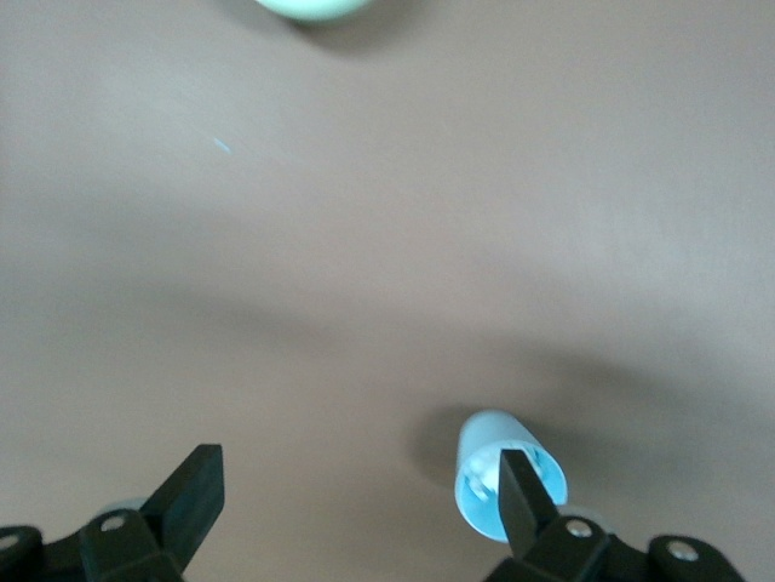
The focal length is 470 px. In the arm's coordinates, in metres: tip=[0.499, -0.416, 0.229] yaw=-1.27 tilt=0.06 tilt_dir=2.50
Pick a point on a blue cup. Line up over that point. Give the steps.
Blue cup: at (478, 456)
Spot straight below the gripper: (392, 335)
Gap right in the image ~ 0.063 m
Gap up in the image ~ -0.074 m
Image right, in the arm's axes = (cos(yaw), sin(yaw)) = (cos(-1.27), sin(-1.27)) = (0.296, -0.955)
Image up, in the arm's axes = (-sin(yaw), cos(yaw)) = (0.955, 0.296)
Move = gap right * image right + gap up * image up = 0.063 * (0.296, -0.955) + (-0.074) * (0.955, 0.296) = (-0.052, -0.082) m
New position = tip + move = (0.499, -0.416) + (-0.052, -0.082) = (0.447, -0.498) m
Distance to move = sqrt((-0.052)**2 + (-0.082)**2) = 0.097 m
Lined up before moving (within 0.02 m)? 0.097 >= 0.02, so no
